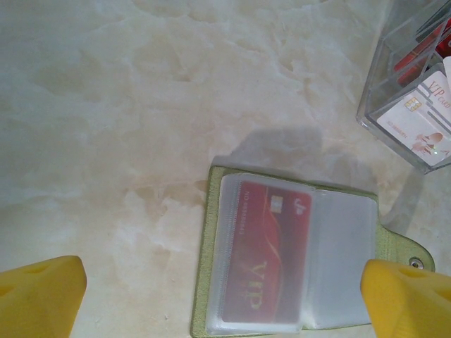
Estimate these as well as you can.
Across the image, toward the card holder at (335, 234), which way does the white VIP card at (418, 120) need to go? Left or right?
left
To put the white VIP card at (418, 120) where the red credit card at (265, 276) is, should it go right or left in the photo?
left
The red credit card at (265, 276) remains still. In the picture, must the white VIP card at (418, 120) travel down or up to get to it?
down
Should the card holder at (335, 234) go down or up in the frame in order to reach the white VIP card at (418, 120)?
up
